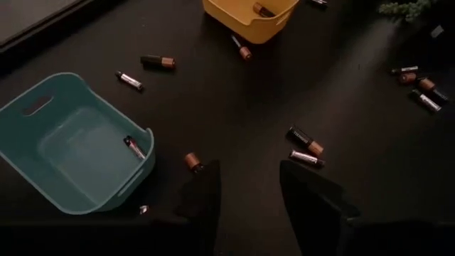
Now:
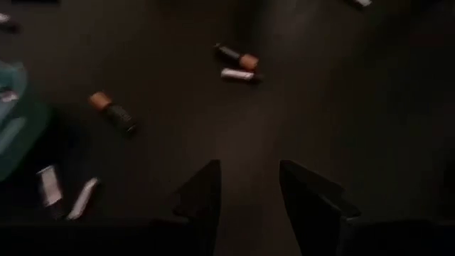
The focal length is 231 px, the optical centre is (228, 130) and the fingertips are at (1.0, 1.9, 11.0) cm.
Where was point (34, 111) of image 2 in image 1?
[149, 163]
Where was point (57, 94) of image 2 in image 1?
[161, 147]
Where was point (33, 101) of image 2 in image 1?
[151, 156]
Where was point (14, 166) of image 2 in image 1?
[123, 200]
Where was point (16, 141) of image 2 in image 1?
[133, 184]
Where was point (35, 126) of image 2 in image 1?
[145, 173]
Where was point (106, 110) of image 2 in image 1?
[195, 169]
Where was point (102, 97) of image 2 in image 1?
[193, 157]
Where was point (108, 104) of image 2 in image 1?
[197, 164]
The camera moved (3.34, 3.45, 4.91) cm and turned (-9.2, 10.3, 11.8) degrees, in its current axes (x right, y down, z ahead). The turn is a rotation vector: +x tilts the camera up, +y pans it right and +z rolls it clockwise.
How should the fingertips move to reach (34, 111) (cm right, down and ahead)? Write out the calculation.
In image 1: (149, 163)
Lens distortion: small
Corrected for the turn = (149, 163) rotated by (9.2, -10.3, -11.8) degrees = (106, 148)
Parallax in x = 106 - 34 = 72 px
Pixels from centre = 106 - 228 = -122 px
Depth = (focal length * move right - pixels from centre * move ahead) / parallax = (231 * 3.34 - (-122) * 4.91) / 72 = (771.54 - (-599.02)) / 72 = 1370.56 / 72 = 19.0 cm
Right of the camera ~ -16.2 cm
Down from the camera ~ -1.6 cm
Offset = (right, down, depth) - fingertips = (-16.2, -1.6, 19.0) - (1.0, 1.9, 11.0) = (-17.2, -3.5, 8.0) cm
Would the fingertips close on that exact spot? no
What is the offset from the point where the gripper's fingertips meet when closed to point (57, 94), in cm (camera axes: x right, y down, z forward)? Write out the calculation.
In image 1: (161, 147)
Lens distortion: small
Corrected for the turn = (161, 147) rotated by (9.2, -10.3, -11.8) degrees = (115, 129)
Parallax in x = 115 - 57 = 58 px
Pixels from centre = 115 - 228 = -113 px
Depth = (focal length * move right - pixels from centre * move ahead) / parallax = (231 * 3.34 - (-113) * 4.91) / 58 = (771.54 - (-554.83)) / 58 = 1326.37 / 58 = 22.9 cm
Right of the camera ~ -17.3 cm
Down from the camera ~ -3.6 cm
Offset = (right, down, depth) - fingertips = (-17.3, -3.6, 22.9) - (1.0, 1.9, 11.0) = (-18.3, -5.5, 11.9) cm
Would the fingertips close on that exact spot? no
